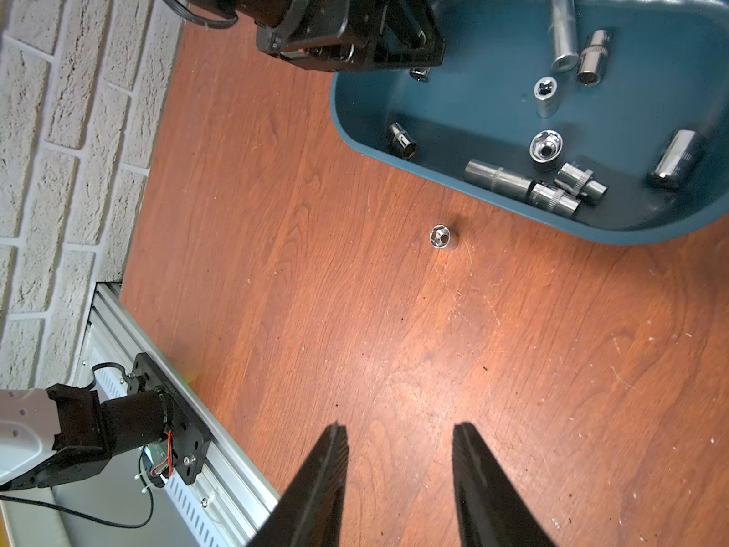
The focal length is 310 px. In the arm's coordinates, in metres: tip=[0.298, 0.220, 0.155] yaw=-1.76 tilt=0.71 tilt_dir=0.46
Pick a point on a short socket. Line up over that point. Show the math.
Short socket: at (548, 86)
Spot straight below the gripper: (497, 361)
Offset right in the image ≈ 0.039 m
Offset up in the image ≈ 0.171 m
Image right, in the arm's axes = (cos(yaw), sin(yaw)) = (cos(-1.76), sin(-1.76)) = (-0.188, -0.982)
Image up, in the arm's axes = (-sin(yaw), cos(yaw)) = (0.982, -0.188)
Move = offset right × image right + offset up × image up = 0.039 × (-0.188, -0.982) + 0.171 × (0.982, -0.188) = (0.161, -0.070) m
New position = tip + move = (0.298, 0.220) + (0.161, -0.070) = (0.459, 0.150) m
Distance to move = √(0.161² + (-0.070)²) = 0.176 m
Already lined up (within 0.02 m)? 0.176 ≥ 0.02, so no
